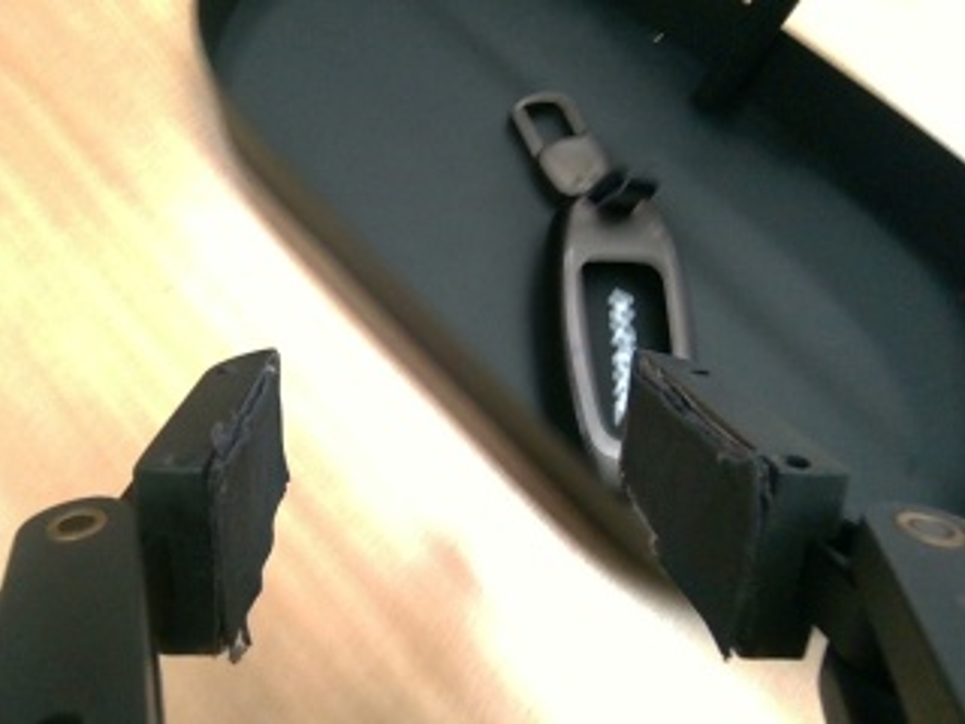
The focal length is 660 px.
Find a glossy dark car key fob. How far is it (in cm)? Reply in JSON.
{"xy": [625, 315], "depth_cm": 18.3}
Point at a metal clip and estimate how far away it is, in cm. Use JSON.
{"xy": [568, 158], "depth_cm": 21.1}
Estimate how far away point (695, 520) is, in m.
0.08
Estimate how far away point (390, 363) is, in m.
0.19
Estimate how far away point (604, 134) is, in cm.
22.3
